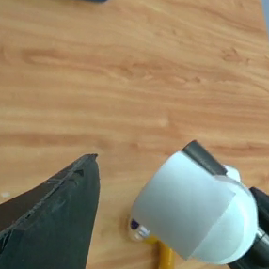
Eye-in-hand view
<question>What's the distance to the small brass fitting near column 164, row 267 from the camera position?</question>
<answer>Around 48.7 cm.</answer>
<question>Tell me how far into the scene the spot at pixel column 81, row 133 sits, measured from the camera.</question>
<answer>Around 48.0 cm.</answer>
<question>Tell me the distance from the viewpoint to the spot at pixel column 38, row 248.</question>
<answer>Around 9.2 cm.</answer>
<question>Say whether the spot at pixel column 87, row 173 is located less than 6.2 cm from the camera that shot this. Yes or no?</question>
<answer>No.</answer>
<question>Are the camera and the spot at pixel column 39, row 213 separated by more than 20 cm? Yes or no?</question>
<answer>No.</answer>
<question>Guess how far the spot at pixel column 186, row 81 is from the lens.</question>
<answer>Around 62.3 cm.</answer>
